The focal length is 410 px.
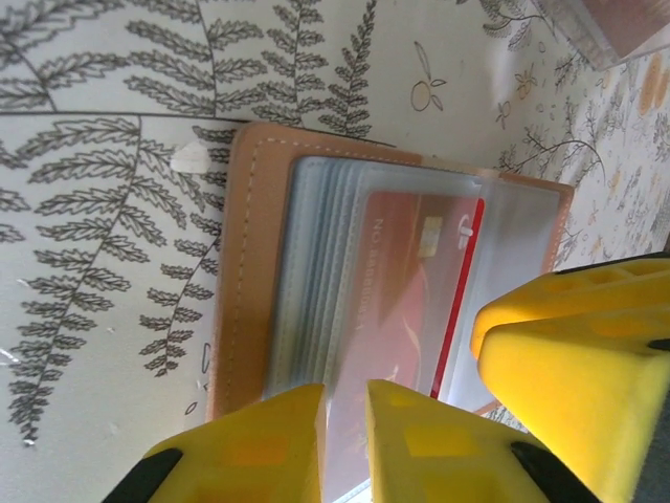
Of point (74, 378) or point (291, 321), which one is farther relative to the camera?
point (291, 321)

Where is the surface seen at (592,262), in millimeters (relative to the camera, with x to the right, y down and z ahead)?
(186, 8, 297)

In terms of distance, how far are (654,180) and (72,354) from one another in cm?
46.6

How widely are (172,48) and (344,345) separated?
70mm

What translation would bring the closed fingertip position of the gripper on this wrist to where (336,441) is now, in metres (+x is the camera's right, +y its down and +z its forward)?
(-0.002, 0.015, 0.013)

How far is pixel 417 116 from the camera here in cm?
11.4

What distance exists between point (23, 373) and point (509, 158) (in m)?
0.161

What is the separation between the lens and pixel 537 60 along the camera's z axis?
0.504ft

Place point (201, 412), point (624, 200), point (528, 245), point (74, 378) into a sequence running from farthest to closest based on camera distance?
point (624, 200) > point (528, 245) > point (201, 412) > point (74, 378)

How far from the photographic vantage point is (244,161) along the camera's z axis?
2.97 inches

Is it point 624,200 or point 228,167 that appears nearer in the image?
point 228,167

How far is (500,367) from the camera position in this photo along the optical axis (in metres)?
0.100

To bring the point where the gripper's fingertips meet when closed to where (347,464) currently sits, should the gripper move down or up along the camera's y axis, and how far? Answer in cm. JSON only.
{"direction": "down", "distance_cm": 2.5}

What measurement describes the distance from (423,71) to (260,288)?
0.073m

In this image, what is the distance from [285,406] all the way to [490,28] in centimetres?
12.5

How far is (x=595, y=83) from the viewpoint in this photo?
20.2cm

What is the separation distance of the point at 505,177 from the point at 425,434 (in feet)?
0.336

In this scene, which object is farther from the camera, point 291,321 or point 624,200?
point 624,200

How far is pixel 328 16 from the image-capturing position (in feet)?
0.278

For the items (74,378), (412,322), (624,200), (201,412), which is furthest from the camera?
(624,200)

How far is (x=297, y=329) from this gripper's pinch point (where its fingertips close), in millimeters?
20

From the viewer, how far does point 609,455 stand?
0.080 metres

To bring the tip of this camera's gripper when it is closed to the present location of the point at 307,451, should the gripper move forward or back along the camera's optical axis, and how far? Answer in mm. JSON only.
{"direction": "back", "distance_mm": 30}

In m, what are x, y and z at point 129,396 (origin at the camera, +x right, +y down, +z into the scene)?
(-0.040, 0.028, 0.078)

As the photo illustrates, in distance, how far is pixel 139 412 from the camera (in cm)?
8.0

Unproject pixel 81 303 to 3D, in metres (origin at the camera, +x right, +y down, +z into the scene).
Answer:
(-0.043, 0.008, 0.067)

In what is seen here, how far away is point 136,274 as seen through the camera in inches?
2.84
